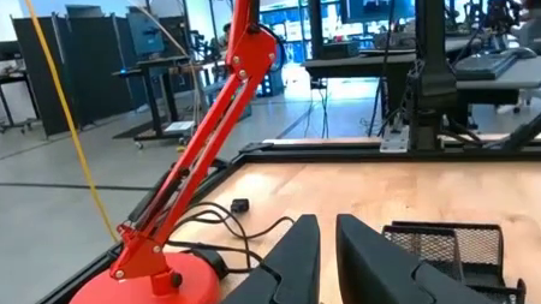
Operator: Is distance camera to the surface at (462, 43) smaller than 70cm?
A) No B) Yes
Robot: A
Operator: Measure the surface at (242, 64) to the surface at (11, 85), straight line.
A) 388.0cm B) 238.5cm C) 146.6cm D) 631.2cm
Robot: D
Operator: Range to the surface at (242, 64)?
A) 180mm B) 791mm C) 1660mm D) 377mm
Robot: D
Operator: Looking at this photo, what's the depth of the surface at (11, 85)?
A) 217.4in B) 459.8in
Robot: A
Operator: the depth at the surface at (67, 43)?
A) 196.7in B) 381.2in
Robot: A
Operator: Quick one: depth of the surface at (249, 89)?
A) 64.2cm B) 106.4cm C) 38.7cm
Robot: C
